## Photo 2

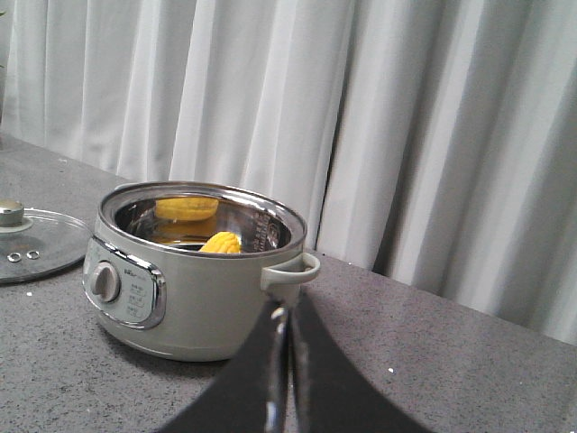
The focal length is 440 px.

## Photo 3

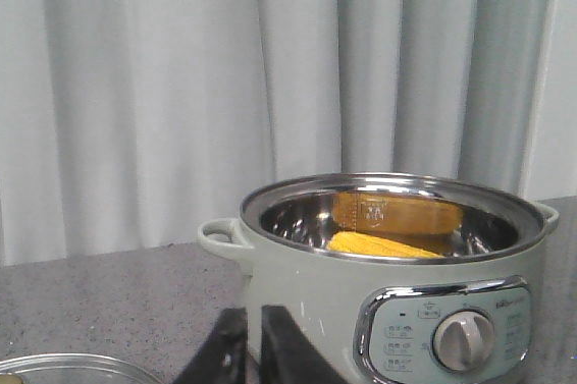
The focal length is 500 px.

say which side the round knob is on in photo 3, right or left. right
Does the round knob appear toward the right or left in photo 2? left
